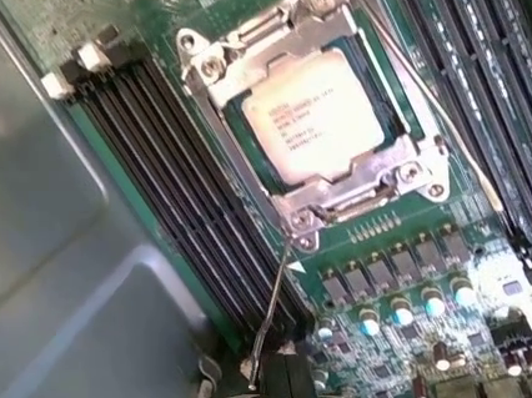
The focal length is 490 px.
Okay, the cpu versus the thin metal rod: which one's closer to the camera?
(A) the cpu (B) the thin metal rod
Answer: A
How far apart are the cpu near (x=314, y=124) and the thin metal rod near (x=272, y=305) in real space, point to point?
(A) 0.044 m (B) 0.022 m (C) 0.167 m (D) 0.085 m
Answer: D
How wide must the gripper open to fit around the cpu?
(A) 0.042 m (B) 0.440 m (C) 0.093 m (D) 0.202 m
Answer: A
